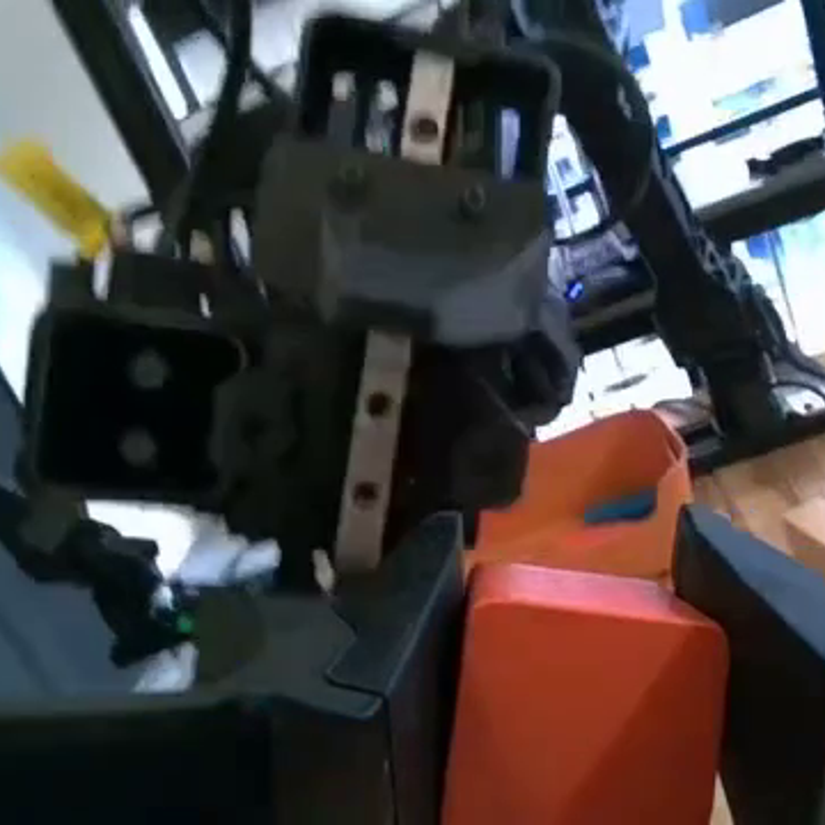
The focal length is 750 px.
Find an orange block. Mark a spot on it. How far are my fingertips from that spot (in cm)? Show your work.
Where the fingertips would meet: pixel (578, 541), depth ≈ 10.9 cm
Orange block: pixel (592, 688), depth ≈ 7.9 cm
Forward = object depth − fingertip depth = 7.9 − 10.9 = -3.0 cm
Right of the fingertips ≈ -0.1 cm
Down from the fingertips ≈ 1.1 cm
Total distance = √(forward² + right² + down²) = √((-3.0)² + (-0.1)² + 1.1²) = 3.2 cm
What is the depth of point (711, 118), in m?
3.03
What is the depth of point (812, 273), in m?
3.22
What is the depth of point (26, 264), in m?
2.56
